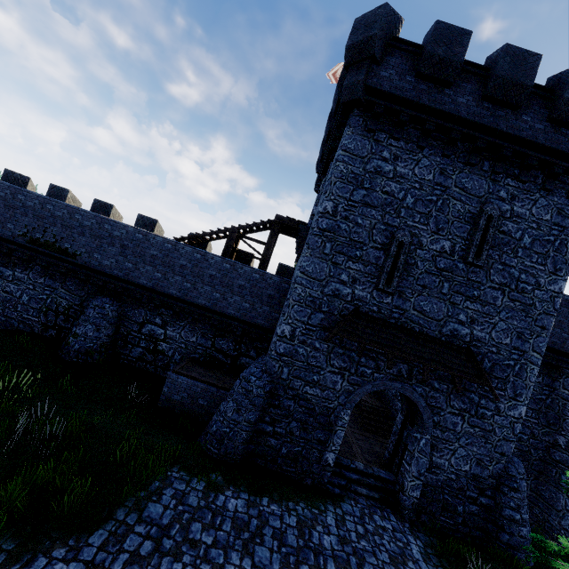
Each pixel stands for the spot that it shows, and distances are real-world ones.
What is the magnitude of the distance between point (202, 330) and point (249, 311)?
266cm

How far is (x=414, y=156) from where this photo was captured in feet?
35.6

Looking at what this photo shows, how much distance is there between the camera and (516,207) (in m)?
10.8

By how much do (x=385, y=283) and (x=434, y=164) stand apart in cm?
491

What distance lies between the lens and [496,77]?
392 inches

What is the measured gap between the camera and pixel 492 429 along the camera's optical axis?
1061cm

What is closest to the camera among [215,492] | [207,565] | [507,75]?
[207,565]

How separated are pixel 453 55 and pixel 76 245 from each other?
17.6 meters

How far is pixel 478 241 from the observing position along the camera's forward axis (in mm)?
10648

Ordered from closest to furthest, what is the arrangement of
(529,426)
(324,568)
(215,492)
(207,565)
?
1. (207,565)
2. (324,568)
3. (215,492)
4. (529,426)

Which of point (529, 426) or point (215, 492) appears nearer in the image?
point (215, 492)

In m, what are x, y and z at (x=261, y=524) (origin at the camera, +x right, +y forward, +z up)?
(-0.60, 7.54, -6.35)

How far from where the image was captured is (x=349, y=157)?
35.6 ft

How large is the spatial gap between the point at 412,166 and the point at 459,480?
1186 cm

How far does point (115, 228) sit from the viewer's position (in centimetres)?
1386

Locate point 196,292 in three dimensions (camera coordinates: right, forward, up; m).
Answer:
(-4.29, 13.80, -0.37)

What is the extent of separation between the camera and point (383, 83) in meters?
10.4

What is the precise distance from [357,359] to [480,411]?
16.3ft

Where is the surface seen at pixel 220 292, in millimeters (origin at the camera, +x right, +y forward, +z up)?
(-3129, 13812, -367)

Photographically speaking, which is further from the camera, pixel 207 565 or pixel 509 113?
pixel 509 113

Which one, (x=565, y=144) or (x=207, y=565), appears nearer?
(x=207, y=565)

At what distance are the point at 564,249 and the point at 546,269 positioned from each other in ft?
3.49

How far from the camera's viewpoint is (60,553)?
536 centimetres
